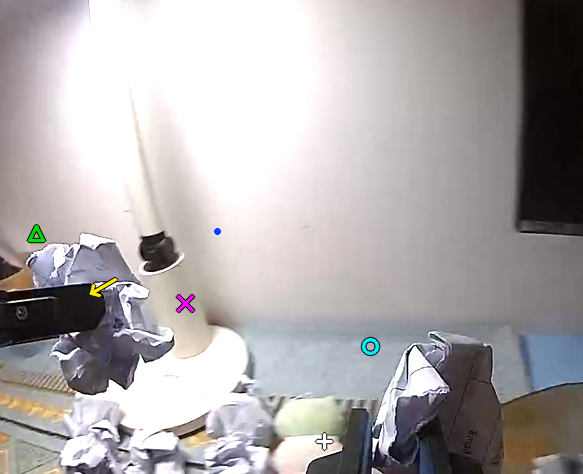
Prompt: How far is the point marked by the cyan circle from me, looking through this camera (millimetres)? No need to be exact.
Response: 397 mm

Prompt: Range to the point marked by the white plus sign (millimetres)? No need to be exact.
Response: 271 mm

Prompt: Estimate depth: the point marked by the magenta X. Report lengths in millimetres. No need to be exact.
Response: 395 mm

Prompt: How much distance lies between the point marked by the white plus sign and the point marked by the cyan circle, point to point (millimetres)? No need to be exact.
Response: 142 mm

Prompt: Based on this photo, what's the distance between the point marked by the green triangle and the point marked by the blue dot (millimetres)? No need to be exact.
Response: 301 mm

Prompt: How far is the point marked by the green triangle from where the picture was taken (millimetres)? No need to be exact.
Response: 521 mm

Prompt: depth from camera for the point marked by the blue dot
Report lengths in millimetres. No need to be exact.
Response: 429 mm

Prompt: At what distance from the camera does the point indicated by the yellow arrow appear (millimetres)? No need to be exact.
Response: 165 mm

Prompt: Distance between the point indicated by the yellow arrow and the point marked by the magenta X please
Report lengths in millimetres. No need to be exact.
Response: 233 mm

